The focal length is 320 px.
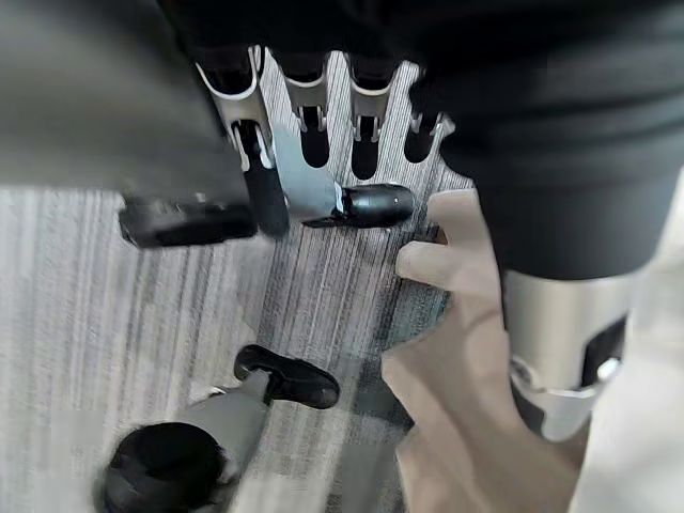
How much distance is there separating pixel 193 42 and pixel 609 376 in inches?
5.47

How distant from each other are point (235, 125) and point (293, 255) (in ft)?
1.67

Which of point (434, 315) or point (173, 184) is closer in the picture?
point (173, 184)

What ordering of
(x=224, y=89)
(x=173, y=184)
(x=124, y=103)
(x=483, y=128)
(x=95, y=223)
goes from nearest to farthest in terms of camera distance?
1. (x=483, y=128)
2. (x=224, y=89)
3. (x=124, y=103)
4. (x=173, y=184)
5. (x=95, y=223)

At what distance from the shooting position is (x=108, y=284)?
24.76 inches

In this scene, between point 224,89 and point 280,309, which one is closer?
point 224,89

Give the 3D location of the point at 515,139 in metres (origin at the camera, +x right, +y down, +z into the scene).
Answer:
(0.029, -0.022, 0.057)

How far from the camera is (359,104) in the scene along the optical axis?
0.14 meters

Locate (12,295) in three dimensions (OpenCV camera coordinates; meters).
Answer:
(-0.670, 0.058, 0.634)

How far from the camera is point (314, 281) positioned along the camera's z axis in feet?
2.08

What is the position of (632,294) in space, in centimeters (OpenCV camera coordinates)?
(5.9, 0.6, 6.8)

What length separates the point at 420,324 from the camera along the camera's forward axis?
2.148 feet

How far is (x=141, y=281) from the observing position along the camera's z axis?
2.045 ft

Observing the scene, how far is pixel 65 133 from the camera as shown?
132 millimetres

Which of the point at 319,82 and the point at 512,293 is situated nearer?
the point at 512,293

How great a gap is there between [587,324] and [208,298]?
0.65m

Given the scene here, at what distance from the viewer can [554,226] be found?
2.43 inches

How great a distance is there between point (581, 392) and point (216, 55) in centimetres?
13.3

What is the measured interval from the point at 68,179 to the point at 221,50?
12.5 centimetres

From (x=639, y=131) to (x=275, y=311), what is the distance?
2.071 feet

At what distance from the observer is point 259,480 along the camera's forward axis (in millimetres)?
689

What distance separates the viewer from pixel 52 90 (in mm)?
118

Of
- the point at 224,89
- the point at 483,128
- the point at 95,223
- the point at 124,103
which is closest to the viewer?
the point at 483,128
